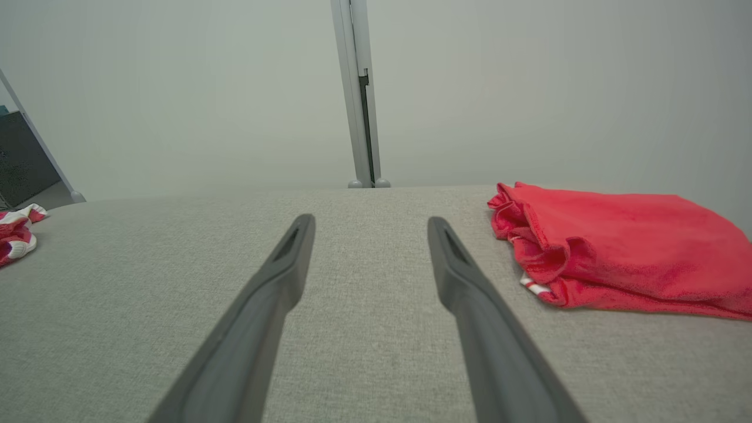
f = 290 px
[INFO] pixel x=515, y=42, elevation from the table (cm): 15.1
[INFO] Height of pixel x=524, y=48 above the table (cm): 14.0
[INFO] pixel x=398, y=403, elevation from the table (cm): 0.0
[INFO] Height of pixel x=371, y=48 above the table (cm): 16.1
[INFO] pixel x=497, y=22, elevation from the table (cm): 18.8
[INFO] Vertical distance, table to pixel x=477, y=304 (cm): 12.9
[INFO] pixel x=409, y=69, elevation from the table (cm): 11.7
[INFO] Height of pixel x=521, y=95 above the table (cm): 5.3
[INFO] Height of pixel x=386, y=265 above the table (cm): 0.0
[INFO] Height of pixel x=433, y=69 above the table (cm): 11.4
